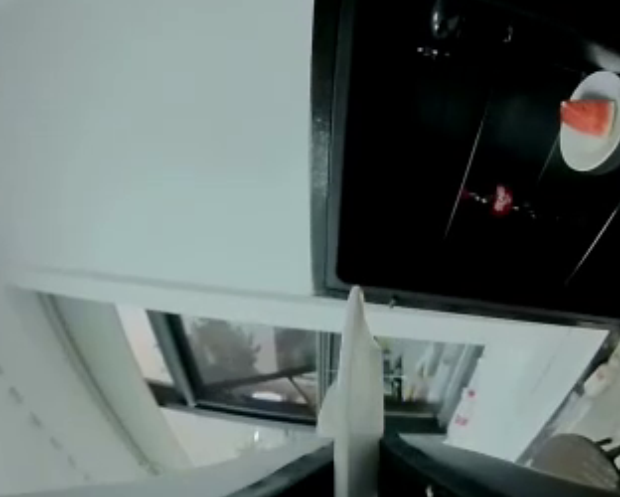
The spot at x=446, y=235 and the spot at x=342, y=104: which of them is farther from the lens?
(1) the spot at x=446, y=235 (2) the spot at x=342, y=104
1
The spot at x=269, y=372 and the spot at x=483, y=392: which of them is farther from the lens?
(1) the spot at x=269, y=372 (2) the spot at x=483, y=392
1
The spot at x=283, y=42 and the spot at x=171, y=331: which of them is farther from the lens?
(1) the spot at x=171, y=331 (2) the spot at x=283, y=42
1
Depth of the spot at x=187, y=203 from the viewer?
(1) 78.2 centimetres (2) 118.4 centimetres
1
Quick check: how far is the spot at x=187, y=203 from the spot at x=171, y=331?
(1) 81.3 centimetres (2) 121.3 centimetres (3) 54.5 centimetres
1
